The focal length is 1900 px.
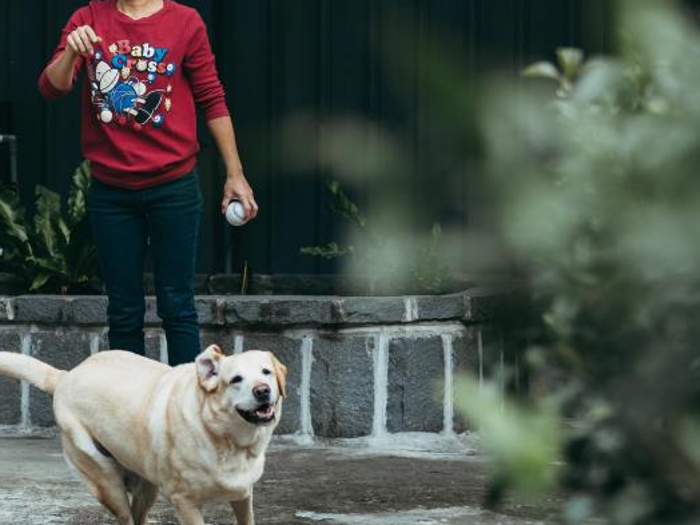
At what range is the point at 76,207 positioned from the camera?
8677 mm

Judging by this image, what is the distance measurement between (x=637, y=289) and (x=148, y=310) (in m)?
6.95

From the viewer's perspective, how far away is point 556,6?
367 inches

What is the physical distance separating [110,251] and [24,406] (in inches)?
70.7

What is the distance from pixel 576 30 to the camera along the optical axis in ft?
30.5

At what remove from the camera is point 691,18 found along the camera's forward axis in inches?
47.8

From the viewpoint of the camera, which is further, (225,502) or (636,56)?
(225,502)

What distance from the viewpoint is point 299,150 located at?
122 cm

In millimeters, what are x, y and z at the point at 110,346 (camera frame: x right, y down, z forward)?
(-904, 317, 7181)

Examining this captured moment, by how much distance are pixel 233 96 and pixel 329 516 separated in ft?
11.7

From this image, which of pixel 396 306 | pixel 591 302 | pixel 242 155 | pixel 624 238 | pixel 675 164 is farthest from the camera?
pixel 242 155

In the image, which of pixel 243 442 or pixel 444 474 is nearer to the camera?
pixel 243 442

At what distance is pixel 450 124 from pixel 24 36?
8636 millimetres

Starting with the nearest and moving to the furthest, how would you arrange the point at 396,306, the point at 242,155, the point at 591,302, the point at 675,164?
the point at 675,164, the point at 591,302, the point at 396,306, the point at 242,155

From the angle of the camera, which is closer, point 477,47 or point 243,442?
point 243,442

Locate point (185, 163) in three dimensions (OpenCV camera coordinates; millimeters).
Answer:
(-567, -340, 6540)

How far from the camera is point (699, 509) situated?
128 centimetres

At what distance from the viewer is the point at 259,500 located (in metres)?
6.58

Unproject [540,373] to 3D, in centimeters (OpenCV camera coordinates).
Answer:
(16, 9, 162)

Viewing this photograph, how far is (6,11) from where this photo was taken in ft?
31.1

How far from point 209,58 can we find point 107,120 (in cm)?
42

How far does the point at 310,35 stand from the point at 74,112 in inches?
48.4

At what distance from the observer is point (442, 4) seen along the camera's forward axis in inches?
366
